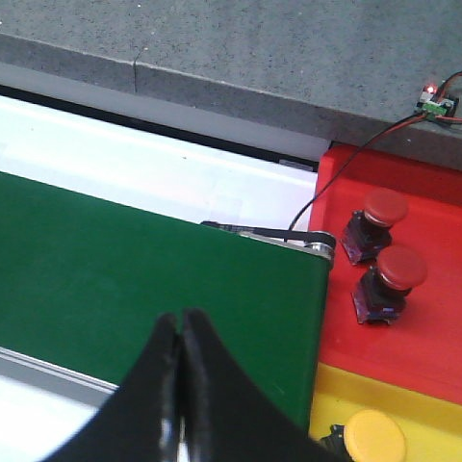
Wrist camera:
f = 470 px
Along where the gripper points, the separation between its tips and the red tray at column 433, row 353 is 244 mm.
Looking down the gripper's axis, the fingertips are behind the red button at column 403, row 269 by 235 mm.
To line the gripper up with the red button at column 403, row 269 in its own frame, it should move 170 mm right and 95 mm down.
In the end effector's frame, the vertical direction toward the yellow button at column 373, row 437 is down.
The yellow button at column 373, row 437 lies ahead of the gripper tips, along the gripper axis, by 131 mm.
